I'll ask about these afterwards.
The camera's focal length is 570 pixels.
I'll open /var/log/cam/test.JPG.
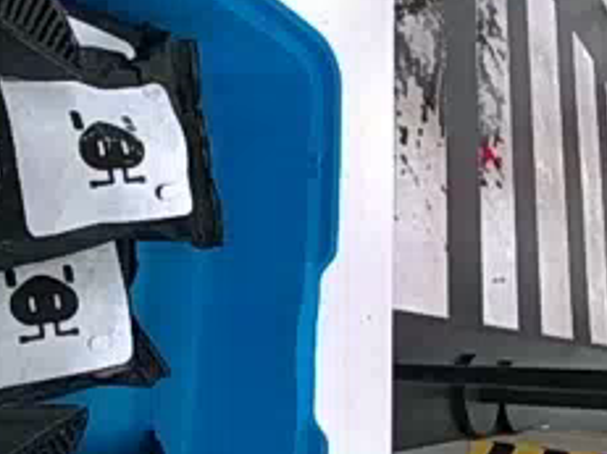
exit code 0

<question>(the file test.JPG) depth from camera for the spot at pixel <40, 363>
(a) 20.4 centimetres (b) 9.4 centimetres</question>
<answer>(a)</answer>
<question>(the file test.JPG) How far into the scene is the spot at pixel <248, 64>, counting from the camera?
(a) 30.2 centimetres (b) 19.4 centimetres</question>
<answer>(a)</answer>
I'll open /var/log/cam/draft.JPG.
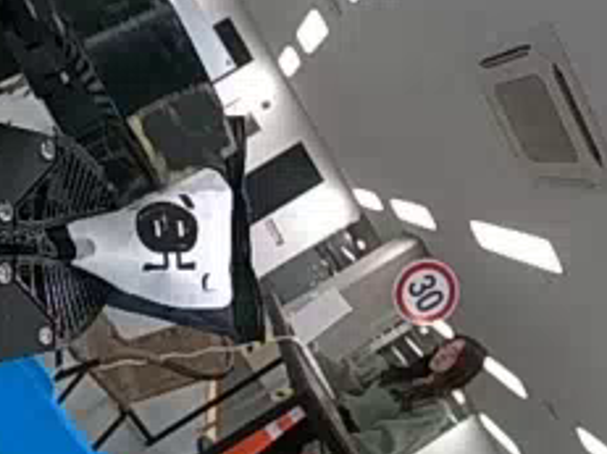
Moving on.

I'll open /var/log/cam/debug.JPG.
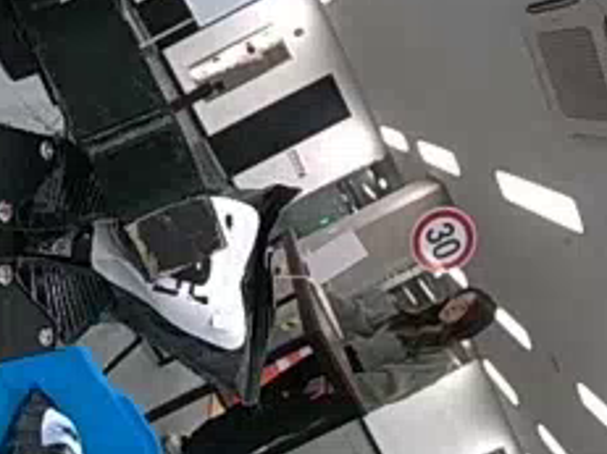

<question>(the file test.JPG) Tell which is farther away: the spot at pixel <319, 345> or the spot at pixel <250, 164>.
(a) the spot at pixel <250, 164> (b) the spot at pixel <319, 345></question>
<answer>(b)</answer>
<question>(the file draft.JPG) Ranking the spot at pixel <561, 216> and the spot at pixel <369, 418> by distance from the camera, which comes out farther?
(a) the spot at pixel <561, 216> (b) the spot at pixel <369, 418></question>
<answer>(a)</answer>
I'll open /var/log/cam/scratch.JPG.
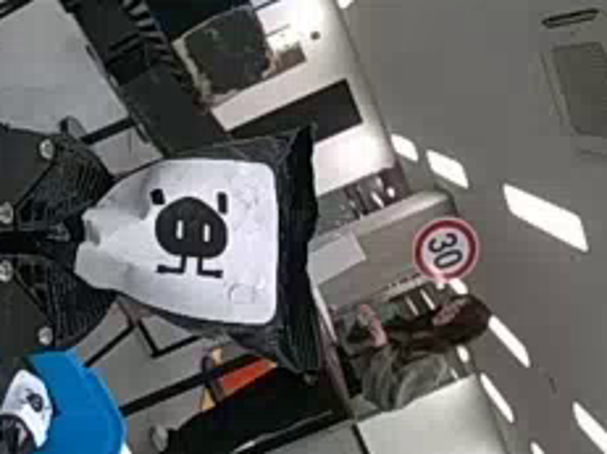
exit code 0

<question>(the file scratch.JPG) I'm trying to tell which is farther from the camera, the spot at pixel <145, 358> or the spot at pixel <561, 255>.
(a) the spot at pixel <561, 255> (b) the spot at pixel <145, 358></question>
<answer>(a)</answer>
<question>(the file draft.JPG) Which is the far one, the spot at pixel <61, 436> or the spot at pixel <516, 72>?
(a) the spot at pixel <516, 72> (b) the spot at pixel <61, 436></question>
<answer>(a)</answer>
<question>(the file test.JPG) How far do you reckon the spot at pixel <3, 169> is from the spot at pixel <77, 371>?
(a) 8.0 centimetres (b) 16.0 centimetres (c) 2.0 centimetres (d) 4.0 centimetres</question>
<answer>(a)</answer>
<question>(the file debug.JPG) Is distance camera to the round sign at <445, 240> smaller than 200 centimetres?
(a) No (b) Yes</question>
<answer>(a)</answer>
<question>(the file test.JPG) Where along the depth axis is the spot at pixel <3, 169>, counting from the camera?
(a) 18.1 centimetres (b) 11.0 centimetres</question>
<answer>(a)</answer>
